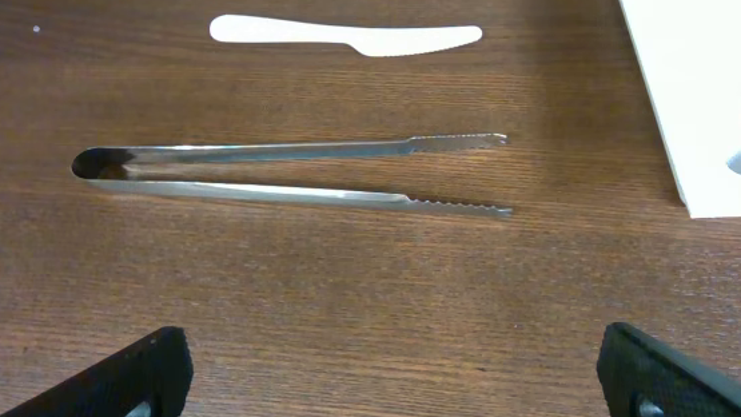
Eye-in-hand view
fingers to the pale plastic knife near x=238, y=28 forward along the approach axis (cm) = 23
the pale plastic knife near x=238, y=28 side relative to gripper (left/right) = left
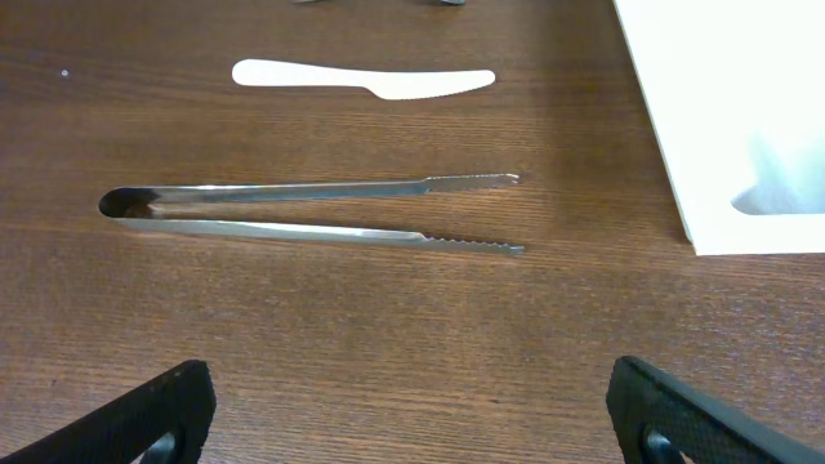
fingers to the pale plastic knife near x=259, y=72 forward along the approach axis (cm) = 23
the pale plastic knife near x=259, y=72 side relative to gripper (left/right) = left
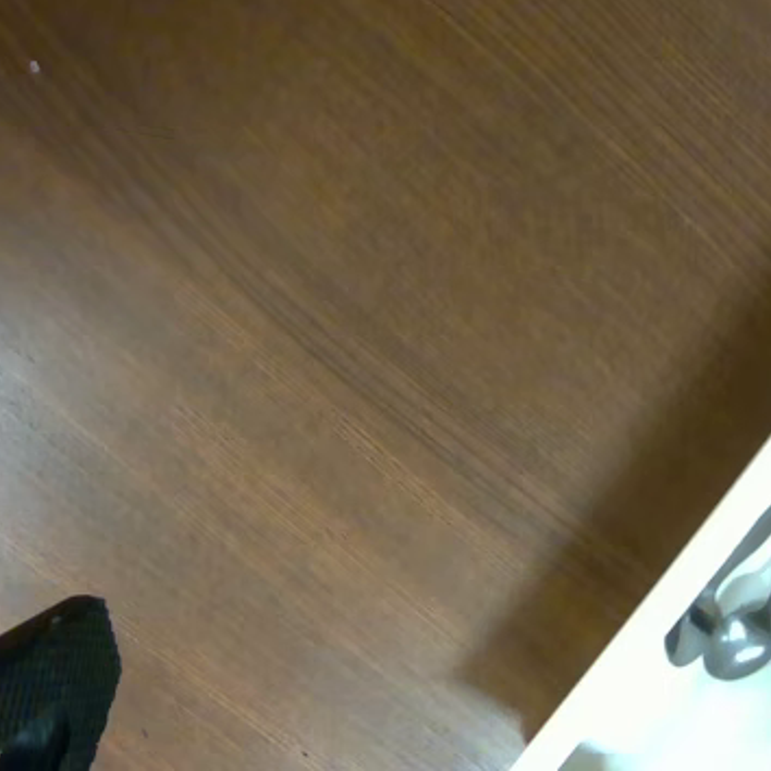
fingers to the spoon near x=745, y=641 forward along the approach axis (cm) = 19
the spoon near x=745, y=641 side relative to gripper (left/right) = right
